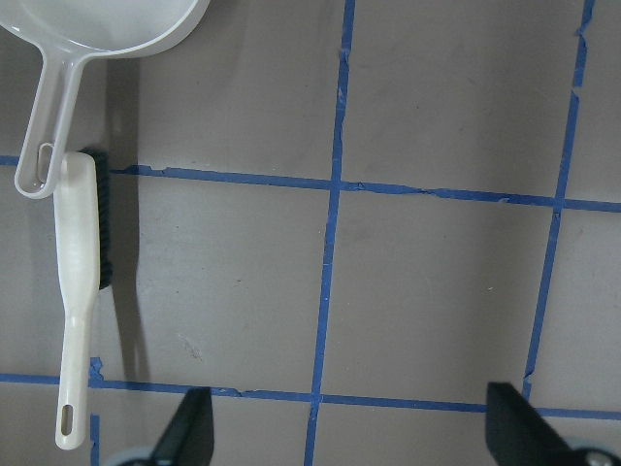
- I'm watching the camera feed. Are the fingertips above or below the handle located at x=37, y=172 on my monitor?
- Below.
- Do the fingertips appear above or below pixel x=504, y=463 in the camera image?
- Above.
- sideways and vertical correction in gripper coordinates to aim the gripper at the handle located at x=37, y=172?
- Left 245 mm, up 84 mm.
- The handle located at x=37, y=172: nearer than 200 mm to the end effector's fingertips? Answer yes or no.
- No.
